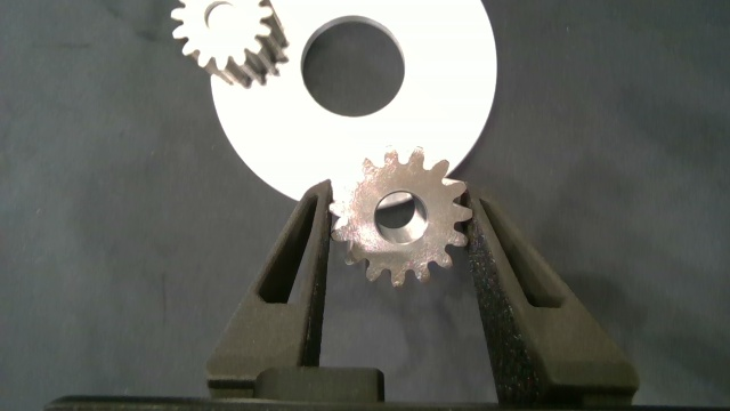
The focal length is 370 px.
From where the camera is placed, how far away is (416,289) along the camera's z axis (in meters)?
0.18

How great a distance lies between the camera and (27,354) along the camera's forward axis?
0.18 meters

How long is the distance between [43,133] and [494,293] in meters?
0.23

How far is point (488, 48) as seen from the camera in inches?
6.98

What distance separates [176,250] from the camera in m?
0.18

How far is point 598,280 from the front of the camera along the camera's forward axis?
0.18 metres

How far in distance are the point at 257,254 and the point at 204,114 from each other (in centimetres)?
7.5

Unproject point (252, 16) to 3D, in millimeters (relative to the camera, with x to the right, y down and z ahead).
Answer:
(-46, -77, 151)

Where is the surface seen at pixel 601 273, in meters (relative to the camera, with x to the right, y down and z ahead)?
(0.119, 0.034, 0.184)

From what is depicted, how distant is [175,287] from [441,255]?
0.14m

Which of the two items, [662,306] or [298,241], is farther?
[662,306]

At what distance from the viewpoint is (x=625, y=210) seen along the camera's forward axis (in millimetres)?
185

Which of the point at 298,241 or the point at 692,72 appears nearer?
the point at 298,241

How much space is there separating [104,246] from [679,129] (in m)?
0.30

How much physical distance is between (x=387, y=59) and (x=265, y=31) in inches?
2.43

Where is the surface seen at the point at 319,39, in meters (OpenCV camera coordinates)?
(-0.022, -0.083, 0.185)

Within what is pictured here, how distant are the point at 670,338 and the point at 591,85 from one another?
0.437 ft

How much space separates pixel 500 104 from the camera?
0.606 ft

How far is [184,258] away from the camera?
185 millimetres

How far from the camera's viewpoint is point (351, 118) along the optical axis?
18.3 cm
